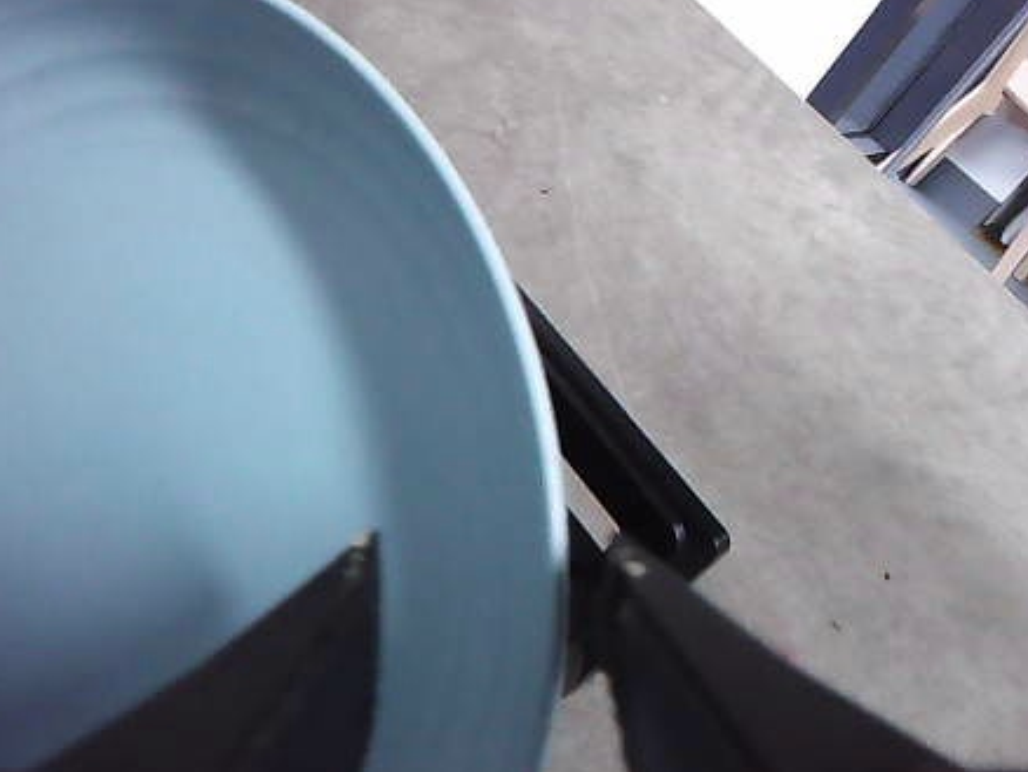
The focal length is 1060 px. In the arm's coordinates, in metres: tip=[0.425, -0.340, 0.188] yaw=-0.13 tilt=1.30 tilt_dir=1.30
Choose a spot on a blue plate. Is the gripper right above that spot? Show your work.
Blue plate: at (104, 381)
Going straight down, the gripper lands at: (428, 662)
Offset right in the image ≈ -0.054 m
Offset up in the image ≈ 0.047 m
Image right, in the arm's axes = (cos(yaw), sin(yaw)) = (cos(-0.13), sin(-0.13)) = (0.992, -0.130)
Image up, in the arm's axes = (-sin(yaw), cos(yaw)) = (0.130, 0.992)
Move = offset right · image right + offset up · image up = -0.054 · (0.992, -0.130) + 0.047 · (0.130, 0.992) = (-0.047, 0.054) m
Goal = tip + move = (0.425, -0.340) + (-0.047, 0.054) = (0.378, -0.286) m
Distance to move = √((-0.047)² + 0.054²) = 0.072 m
Lined up (within 0.02 m)? 0.072 ≥ 0.02, so no
